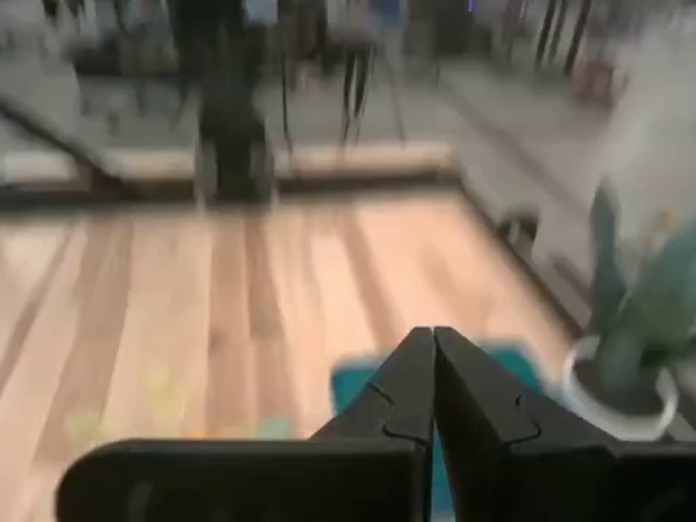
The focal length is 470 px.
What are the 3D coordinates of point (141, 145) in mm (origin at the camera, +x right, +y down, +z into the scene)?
(-1132, -636, 2695)

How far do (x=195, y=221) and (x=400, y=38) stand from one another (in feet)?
13.004

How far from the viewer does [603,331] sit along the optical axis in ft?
1.222

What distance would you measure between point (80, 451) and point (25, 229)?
37.4cm

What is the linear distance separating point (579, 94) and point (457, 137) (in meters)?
1.667

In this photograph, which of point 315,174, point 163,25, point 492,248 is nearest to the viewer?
point 163,25

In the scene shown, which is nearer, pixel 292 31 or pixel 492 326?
pixel 292 31

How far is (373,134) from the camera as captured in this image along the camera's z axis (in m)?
3.159

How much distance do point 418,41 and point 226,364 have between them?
14.022 feet

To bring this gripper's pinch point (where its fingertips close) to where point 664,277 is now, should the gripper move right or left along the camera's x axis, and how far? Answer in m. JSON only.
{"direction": "right", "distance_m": 0.220}

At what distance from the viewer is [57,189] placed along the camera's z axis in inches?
27.35

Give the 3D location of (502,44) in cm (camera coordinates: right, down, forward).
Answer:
(148.7, -208.6, 441.1)

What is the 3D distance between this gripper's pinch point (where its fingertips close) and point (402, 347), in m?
0.017

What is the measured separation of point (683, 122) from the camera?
354.5 centimetres

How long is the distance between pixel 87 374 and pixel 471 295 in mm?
422

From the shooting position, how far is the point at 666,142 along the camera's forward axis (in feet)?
10.823

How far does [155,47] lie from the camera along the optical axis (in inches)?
16.41

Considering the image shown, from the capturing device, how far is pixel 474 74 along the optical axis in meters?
4.336

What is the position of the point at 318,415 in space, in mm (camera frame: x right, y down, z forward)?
(-27, 142, 437)

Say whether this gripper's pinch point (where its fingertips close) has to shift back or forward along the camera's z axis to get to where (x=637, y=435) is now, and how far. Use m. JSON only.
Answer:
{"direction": "forward", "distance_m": 0.241}

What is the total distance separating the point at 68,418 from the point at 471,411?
0.458 m

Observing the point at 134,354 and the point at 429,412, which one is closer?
the point at 429,412

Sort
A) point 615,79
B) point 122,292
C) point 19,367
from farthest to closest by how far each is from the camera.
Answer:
point 615,79, point 122,292, point 19,367

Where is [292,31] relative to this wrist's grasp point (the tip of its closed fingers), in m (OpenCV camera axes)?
(-0.068, -0.222, 0.313)

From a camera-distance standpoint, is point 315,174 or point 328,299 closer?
point 328,299

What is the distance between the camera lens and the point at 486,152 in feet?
10.082

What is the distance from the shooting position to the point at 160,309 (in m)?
0.540
